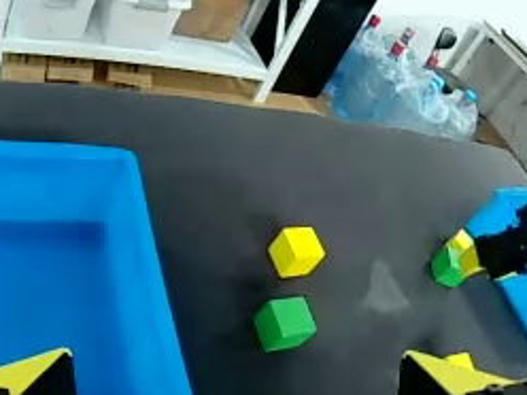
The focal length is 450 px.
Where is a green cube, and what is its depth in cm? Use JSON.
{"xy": [283, 321], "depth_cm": 30.4}
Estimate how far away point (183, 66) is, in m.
1.68
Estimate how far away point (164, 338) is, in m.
0.22
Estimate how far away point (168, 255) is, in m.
0.34
